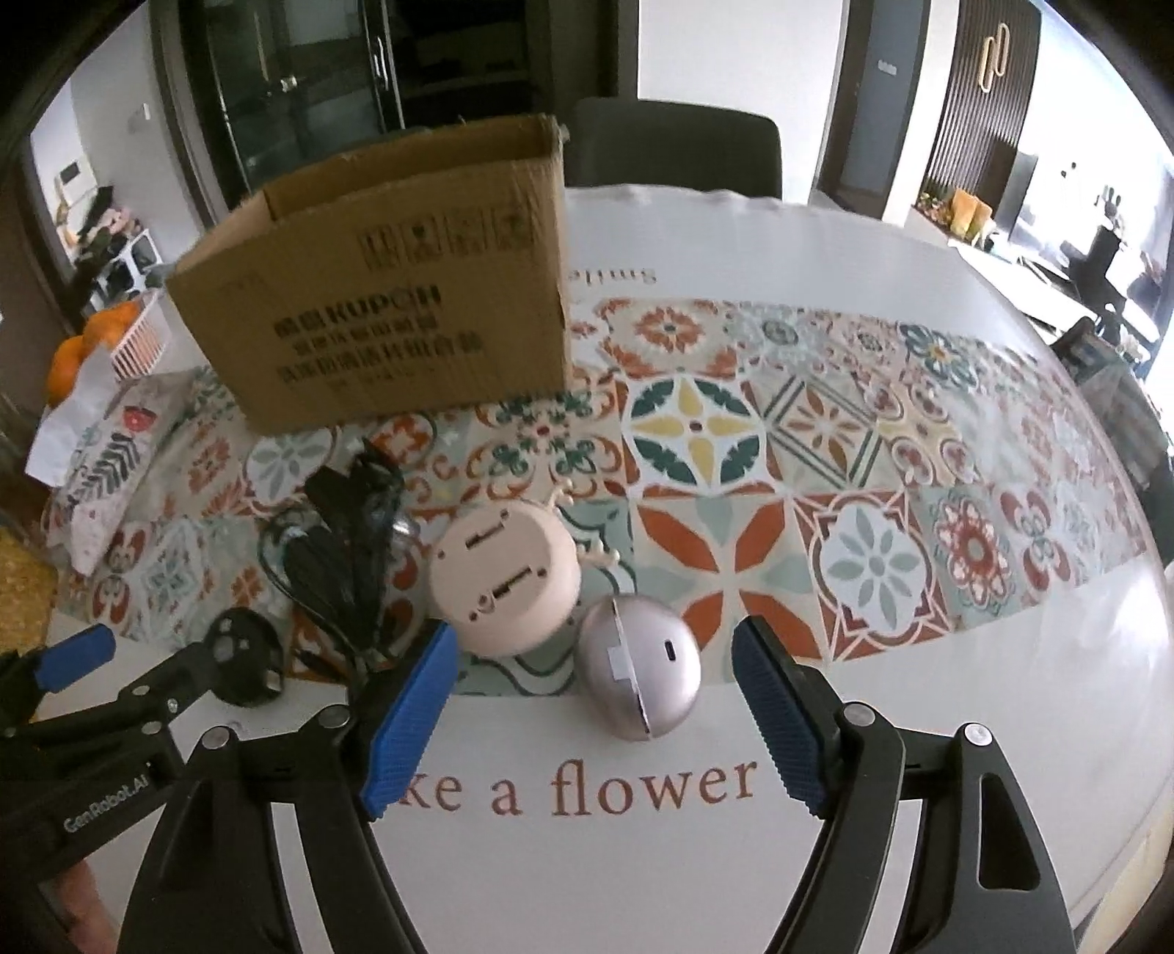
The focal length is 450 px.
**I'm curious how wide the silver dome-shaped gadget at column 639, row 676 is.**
about 49 mm

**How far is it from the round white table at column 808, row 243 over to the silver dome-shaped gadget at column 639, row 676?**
about 507 mm

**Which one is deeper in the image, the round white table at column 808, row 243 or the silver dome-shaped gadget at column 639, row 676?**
the round white table

